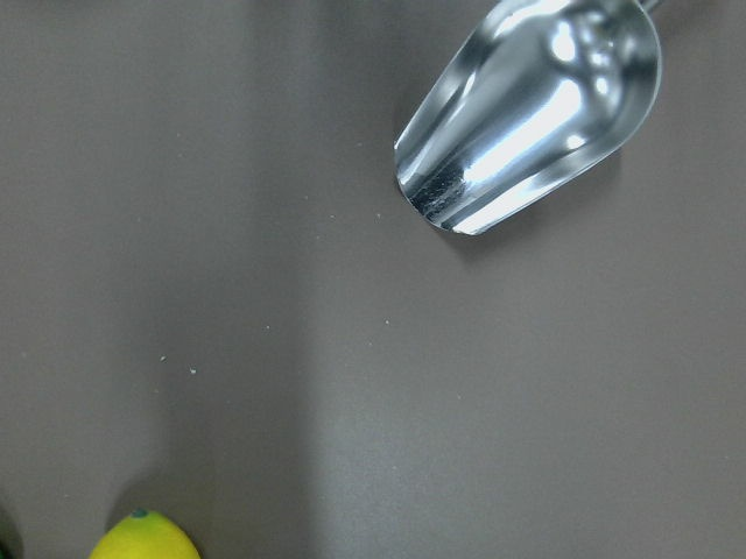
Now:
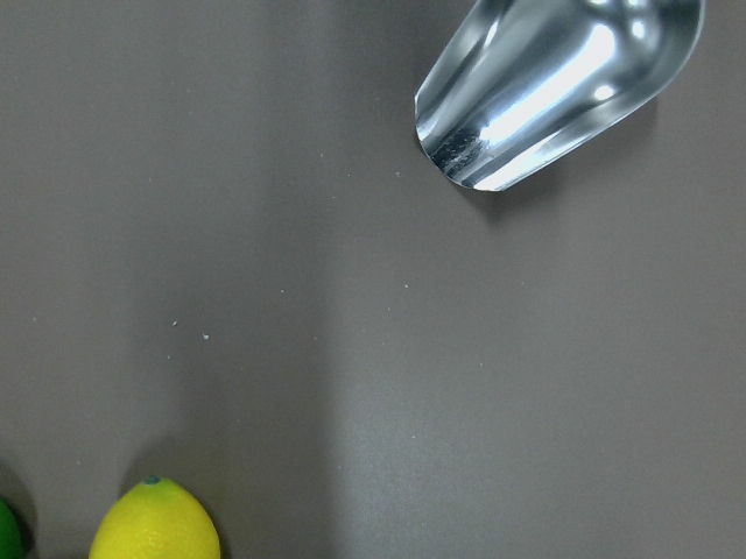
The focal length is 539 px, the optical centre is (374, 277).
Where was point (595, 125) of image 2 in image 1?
[566, 172]
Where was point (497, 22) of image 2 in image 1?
[471, 76]
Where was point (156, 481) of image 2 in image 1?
[144, 514]
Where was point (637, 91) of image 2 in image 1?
[604, 141]
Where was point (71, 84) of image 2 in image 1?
[63, 127]
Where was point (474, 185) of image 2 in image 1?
[452, 228]
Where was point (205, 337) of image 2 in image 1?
[192, 371]
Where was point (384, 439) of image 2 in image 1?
[366, 470]
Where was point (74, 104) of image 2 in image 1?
[65, 146]
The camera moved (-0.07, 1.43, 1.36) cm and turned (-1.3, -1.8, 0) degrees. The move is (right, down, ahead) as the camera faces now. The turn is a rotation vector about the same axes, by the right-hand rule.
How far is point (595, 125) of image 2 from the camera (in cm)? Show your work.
Same point in image 1: (566, 172)
Lens distortion: small
Corrected for the turn = (566, 172) rotated by (1.3, 1.8, 0) degrees = (586, 158)
Shift in y = 158 - 125 = 33 px
Pixels from centre = 158 - 277 = -119 px
Depth = (focal length · move down - pixels from centre · move ahead) / shift = (539 · 1.43 - (-119) · 1.36) / 33 = (770.77 - (-161.84)) / 33 = 932.61 / 33 = 28.3 cm
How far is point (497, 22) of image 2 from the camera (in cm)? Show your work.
Same point in image 1: (471, 76)
Lens distortion: small
Corrected for the turn = (471, 76) rotated by (1.3, 1.8, 0) degrees = (490, 61)
Shift in y = 61 - 22 = 39 px
Pixels from centre = 61 - 277 = -216 px
Depth = (focal length · move down - pixels from centre · move ahead) / shift = (539 · 1.43 - (-216) · 1.36) / 39 = (770.77 - (-293.76)) / 39 = 1064.53 / 39 = 27.3 cm
